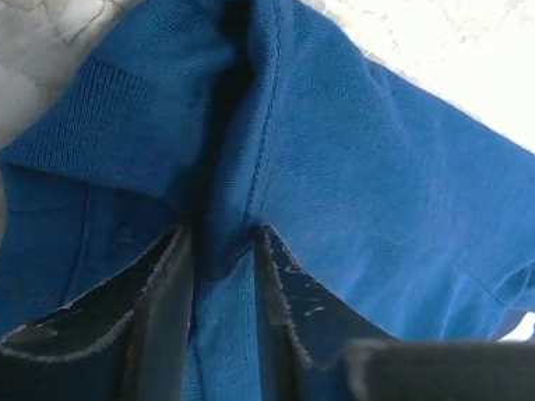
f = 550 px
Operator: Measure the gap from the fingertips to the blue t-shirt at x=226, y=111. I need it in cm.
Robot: 3.4
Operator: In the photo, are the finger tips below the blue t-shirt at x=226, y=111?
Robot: yes
